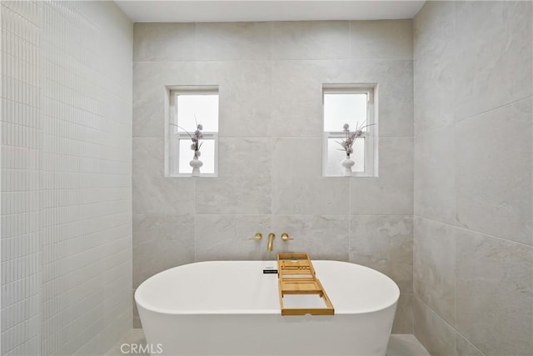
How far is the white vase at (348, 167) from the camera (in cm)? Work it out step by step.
Opposite edges: (349, 156), (345, 175)
Physical size ≈ 16.3 cm
Apparent size = √((349 − 345)² + (175 − 156)²) = 19 px
Focal length ≈ 280 px
Depth = focal length × physical size ÷ apparent size = 280 × 16.3 ÷ 19 = 240.2 cm
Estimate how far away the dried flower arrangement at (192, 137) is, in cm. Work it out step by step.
Opposite edges: (174, 123), (196, 160)
Physical size ≈ 37.0 cm
Apparent size = √((196 − 174)² + (160 − 123)²) = 43 px
Depth = focal length × physical size ÷ apparent size = 280 × 37.0 ÷ 43 = 240.9 cm
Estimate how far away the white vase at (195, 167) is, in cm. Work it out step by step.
Opposite edges: (196, 157), (196, 176)
Physical size ≈ 15.7 cm
Apparent size = 176 − 157 = 19 px
Depth = focal length × physical size ÷ apparent size = 280 × 15.7 ÷ 19 = 231.4 cm
